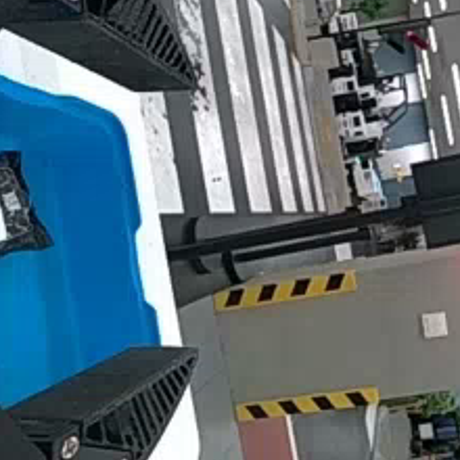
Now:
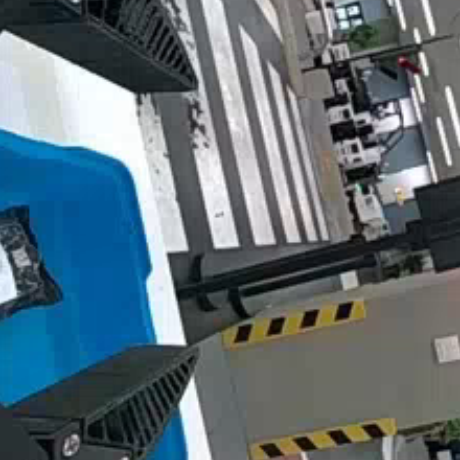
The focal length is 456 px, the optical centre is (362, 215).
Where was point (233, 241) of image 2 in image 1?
[228, 206]
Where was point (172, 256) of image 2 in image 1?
[165, 217]
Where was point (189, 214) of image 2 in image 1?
[186, 178]
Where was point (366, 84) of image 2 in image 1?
[373, 57]
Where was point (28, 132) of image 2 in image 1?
[20, 77]
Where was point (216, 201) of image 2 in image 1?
[214, 166]
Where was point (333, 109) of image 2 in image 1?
[337, 80]
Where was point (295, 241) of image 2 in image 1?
[291, 210]
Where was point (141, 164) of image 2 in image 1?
[136, 120]
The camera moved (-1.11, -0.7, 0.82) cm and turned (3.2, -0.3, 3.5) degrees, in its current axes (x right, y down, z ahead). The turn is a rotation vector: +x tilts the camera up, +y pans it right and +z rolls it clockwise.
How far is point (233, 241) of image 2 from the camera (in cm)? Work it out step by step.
Same point in image 1: (228, 206)
Lens distortion: small
Corrected for the turn = (228, 206) rotated by (-3.2, 0.3, -3.5) degrees = (231, 240)
Shift in x = 231 - 233 = -2 px, too small to triangulate
Estimated depth ≈ 299.1 cm
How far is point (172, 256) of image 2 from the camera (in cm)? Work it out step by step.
Same point in image 1: (165, 217)
Lens distortion: small
Corrected for the turn = (165, 217) rotated by (-3.2, 0.3, -3.5) degrees = (169, 254)
Shift in x = 169 - 172 = -3 px, too small to triangulate
Estimated depth ≈ 217.3 cm
